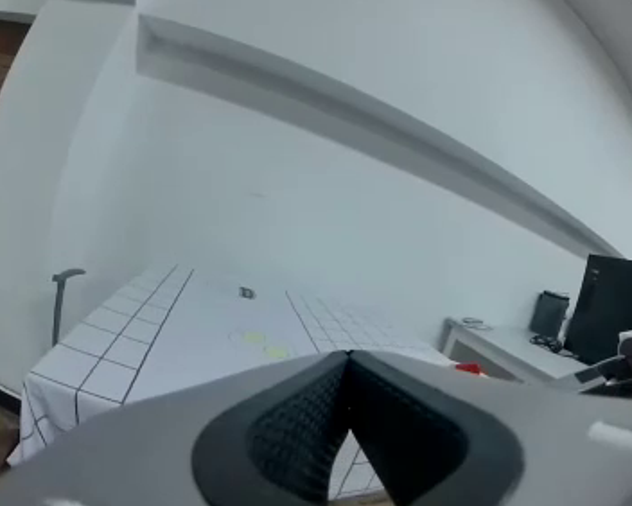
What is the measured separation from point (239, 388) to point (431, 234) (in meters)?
1.147

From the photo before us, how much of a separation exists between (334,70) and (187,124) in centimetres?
52.6

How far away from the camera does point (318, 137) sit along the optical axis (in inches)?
36.60

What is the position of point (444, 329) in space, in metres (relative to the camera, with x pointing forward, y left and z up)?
(1.205, -0.609, -0.382)

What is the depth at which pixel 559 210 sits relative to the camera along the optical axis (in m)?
1.164

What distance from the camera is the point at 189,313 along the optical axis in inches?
20.57

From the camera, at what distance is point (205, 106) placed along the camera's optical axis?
835mm

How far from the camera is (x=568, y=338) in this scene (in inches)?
36.52

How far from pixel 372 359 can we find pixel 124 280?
3.430ft

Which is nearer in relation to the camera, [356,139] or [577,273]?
[356,139]

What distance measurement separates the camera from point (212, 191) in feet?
2.922

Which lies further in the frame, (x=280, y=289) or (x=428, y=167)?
(x=428, y=167)

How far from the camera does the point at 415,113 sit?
84.3 cm

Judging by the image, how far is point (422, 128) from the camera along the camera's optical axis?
90.2 centimetres

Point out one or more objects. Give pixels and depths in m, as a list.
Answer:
- white wall (322, 38): 0.731 m

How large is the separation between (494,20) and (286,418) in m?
1.638

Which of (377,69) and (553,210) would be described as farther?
(553,210)

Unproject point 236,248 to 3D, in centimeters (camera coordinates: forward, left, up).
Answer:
(93.8, 27.7, 1.3)
